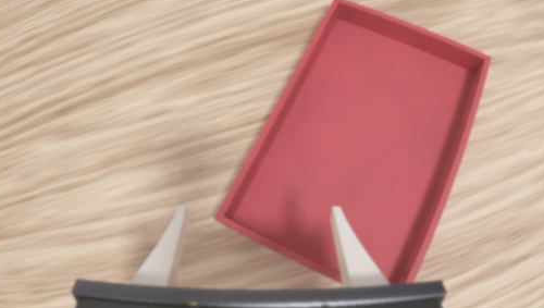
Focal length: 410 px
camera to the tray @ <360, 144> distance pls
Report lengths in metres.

about 0.233 m

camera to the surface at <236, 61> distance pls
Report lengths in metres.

about 0.264 m

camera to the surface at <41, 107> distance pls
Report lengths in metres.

about 0.274 m

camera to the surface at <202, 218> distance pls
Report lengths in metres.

about 0.234 m

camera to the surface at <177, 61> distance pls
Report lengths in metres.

about 0.270 m

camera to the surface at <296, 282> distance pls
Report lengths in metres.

about 0.217 m

